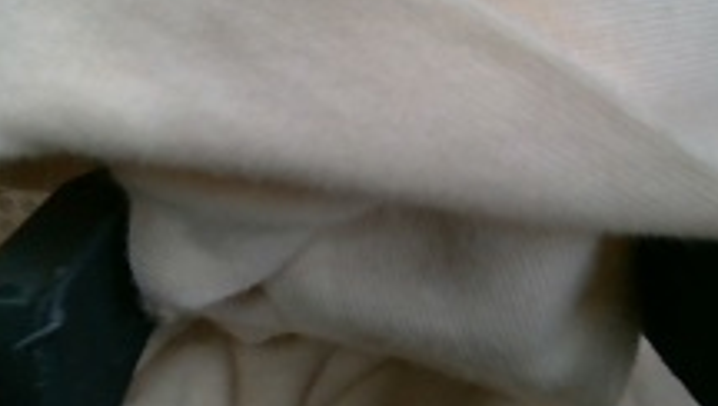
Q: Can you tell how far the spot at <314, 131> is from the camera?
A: Somewhere near 75 mm.
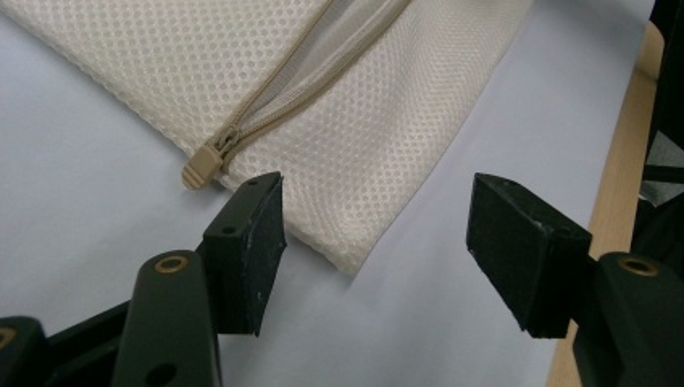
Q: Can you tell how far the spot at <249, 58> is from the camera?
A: Somewhere near 138 mm.
